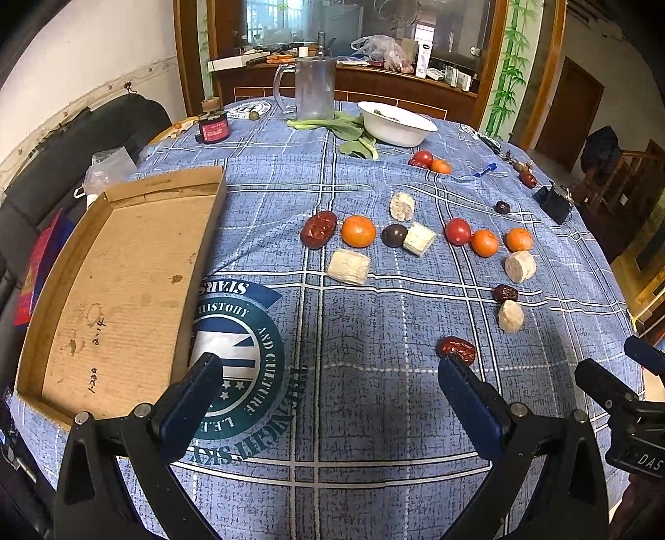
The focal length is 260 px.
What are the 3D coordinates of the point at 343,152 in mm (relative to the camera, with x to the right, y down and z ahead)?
(19, -199, 364)

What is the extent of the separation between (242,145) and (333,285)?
0.332 metres

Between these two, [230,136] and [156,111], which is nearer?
[230,136]

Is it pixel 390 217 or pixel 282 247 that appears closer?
pixel 282 247

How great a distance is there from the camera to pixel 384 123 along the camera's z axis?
35.6cm

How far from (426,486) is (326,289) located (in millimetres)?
176

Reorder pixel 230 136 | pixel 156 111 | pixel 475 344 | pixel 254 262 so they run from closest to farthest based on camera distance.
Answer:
1. pixel 475 344
2. pixel 254 262
3. pixel 230 136
4. pixel 156 111

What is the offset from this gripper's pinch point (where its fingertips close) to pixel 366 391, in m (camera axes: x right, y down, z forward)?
(0.025, 0.043, 0.034)

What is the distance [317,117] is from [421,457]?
0.543m

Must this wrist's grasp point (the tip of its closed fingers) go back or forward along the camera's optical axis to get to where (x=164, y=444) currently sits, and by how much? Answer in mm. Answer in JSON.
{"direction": "back", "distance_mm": 79}

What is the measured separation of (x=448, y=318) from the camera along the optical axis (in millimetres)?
205

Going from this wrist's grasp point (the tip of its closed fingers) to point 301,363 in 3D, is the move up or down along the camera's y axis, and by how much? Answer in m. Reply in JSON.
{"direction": "down", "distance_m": 0.026}

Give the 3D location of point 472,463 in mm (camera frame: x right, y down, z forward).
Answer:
(103, 134, 129)

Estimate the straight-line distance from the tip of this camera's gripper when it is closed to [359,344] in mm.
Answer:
62

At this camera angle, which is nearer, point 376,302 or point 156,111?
point 376,302

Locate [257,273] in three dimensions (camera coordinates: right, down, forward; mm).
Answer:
(-66, -6, 224)

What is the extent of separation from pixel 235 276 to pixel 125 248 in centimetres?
15.5

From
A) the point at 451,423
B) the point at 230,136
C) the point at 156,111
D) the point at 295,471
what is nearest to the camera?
the point at 295,471

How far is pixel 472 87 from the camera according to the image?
660mm

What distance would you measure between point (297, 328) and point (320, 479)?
0.373 ft

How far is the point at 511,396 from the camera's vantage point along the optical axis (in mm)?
159

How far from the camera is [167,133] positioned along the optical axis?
90.1 centimetres

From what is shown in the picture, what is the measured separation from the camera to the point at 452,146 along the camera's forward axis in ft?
1.437

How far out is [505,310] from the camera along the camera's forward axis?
0.635 feet

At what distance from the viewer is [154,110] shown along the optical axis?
849 mm

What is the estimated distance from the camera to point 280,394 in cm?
16.1

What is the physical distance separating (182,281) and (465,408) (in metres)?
0.234
